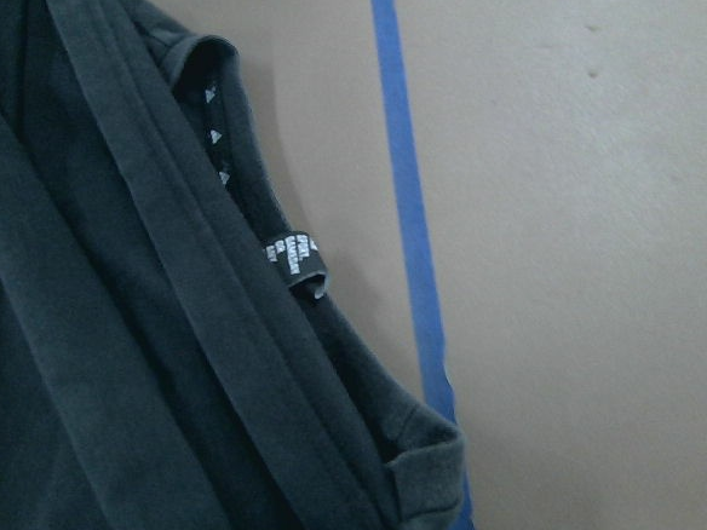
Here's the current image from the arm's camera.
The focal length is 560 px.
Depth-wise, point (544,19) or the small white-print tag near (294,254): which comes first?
small white-print tag near (294,254)
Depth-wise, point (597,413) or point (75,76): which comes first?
point (597,413)
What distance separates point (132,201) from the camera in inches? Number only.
7.6
